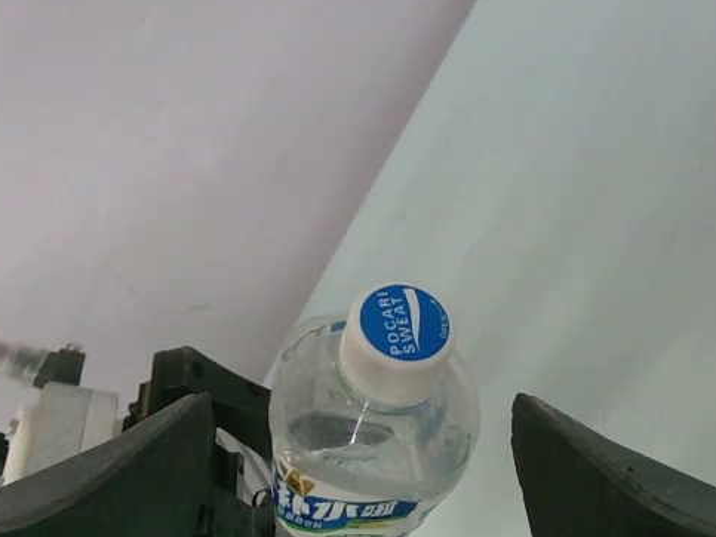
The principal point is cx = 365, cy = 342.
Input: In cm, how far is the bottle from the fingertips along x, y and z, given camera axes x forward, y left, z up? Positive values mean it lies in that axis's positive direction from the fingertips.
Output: (2.4, -0.4, -0.2)
